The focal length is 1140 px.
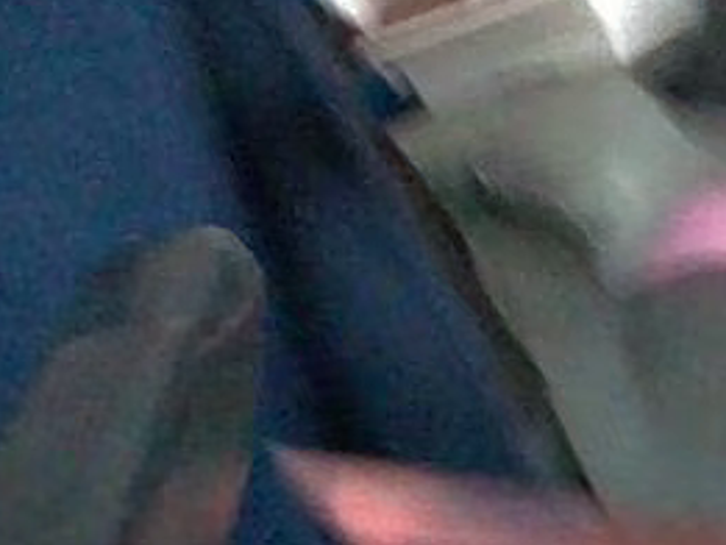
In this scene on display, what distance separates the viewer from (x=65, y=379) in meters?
0.073

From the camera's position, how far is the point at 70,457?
0.221 feet

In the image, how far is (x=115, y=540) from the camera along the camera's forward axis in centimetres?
6.4

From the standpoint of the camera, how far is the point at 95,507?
64 millimetres
